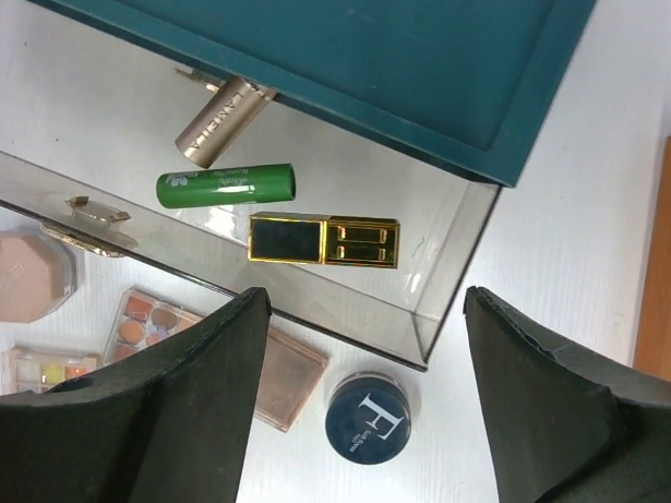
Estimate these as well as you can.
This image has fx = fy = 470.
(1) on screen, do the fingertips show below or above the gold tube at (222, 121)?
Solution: Below.
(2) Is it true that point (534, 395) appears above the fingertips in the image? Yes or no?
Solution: No.
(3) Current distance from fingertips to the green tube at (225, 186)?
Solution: 0.117 m.
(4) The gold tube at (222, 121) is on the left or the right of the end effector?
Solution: Left.
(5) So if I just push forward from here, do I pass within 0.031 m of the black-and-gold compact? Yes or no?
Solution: No.
